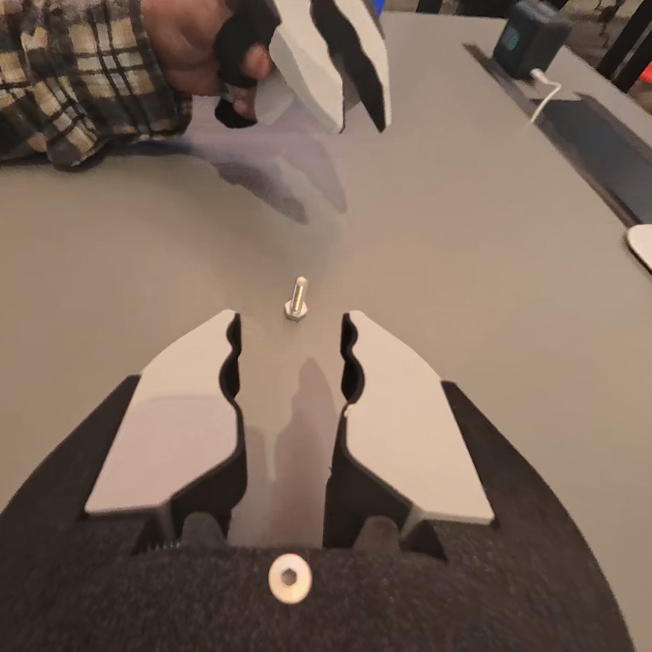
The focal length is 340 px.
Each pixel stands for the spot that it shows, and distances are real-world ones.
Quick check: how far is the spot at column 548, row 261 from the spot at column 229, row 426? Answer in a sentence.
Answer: A string stretched from the spot at column 548, row 261 to the spot at column 229, row 426 would measure 0.308 meters.
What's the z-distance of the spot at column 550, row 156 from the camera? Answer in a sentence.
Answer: From the viewpoint of this photo, the spot at column 550, row 156 is 0.396 meters away.
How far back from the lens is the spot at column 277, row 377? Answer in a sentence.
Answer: The distance from the camera to the spot at column 277, row 377 comes out to 0.201 meters.
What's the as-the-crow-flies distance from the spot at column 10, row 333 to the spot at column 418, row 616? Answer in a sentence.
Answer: The straight-line distance between the spot at column 10, row 333 and the spot at column 418, row 616 is 0.246 meters.
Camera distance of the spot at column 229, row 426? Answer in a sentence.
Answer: From the viewpoint of this photo, the spot at column 229, row 426 is 0.075 meters away.
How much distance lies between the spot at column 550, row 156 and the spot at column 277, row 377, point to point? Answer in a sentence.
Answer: From the spot at column 550, row 156 to the spot at column 277, row 377 it is 0.386 meters.
